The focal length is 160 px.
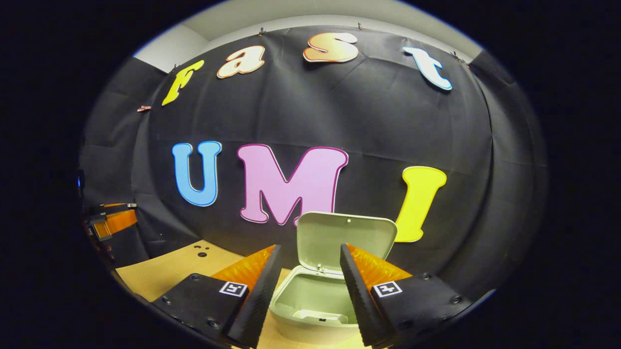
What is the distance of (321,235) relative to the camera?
0.29 meters

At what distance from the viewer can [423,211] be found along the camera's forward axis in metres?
0.40

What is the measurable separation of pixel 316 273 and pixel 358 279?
0.973ft

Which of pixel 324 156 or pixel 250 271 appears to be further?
pixel 324 156

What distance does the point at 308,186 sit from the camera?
0.46 meters

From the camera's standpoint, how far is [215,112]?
0.48m

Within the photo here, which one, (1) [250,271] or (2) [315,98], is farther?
(2) [315,98]

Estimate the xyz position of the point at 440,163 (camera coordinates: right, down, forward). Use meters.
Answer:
(0.399, -0.043, 0.369)

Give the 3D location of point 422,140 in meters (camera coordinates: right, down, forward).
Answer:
(0.330, -0.118, 0.377)

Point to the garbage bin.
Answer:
(311, 306)

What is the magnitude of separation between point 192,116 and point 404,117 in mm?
784

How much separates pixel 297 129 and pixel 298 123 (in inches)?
0.75

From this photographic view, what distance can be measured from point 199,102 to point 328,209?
2.285ft

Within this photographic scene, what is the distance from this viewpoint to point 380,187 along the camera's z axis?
422 millimetres

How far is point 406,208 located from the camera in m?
0.41

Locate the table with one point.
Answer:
(167, 273)

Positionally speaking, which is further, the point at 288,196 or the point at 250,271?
the point at 288,196

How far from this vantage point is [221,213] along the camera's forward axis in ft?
1.82

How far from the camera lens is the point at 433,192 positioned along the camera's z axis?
14.94 inches
